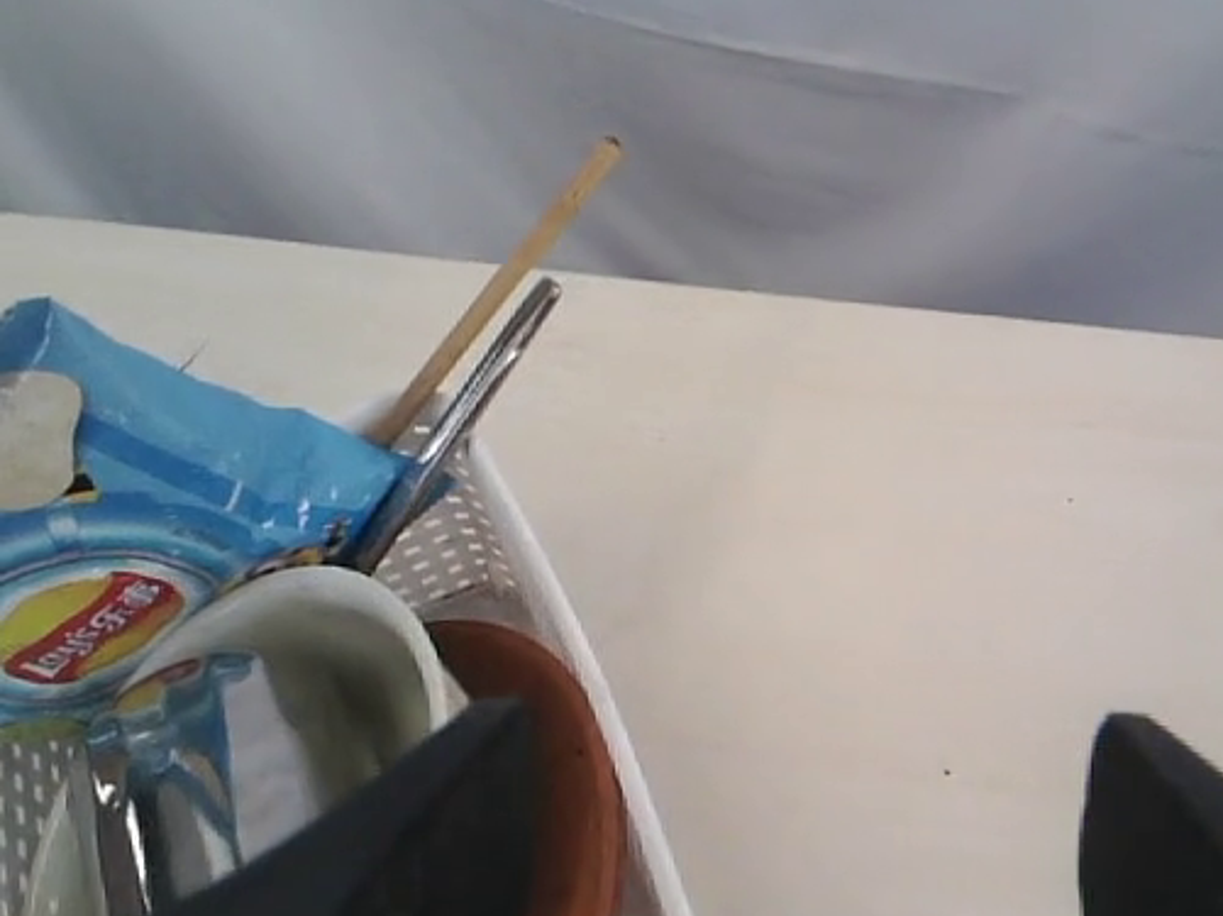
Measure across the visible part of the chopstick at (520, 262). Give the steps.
Real size ~ 10.5 cm
Edges: (376, 444), (616, 142)
Size in pixels = sqrt((616 - 376)**2 + (444 - 142)**2) = 386 px
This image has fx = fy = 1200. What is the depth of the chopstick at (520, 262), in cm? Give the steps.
Depth = focal length * real size / size in pixels = 1200 * 10.5 / 386 = 32.6 cm
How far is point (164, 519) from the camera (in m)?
0.269
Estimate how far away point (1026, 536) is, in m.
0.383
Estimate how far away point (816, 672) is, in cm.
36.4
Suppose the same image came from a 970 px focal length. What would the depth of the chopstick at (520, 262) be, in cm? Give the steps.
Depth = focal length * real size / size in pixels = 970 * 10.5 / 386 = 26.4 cm
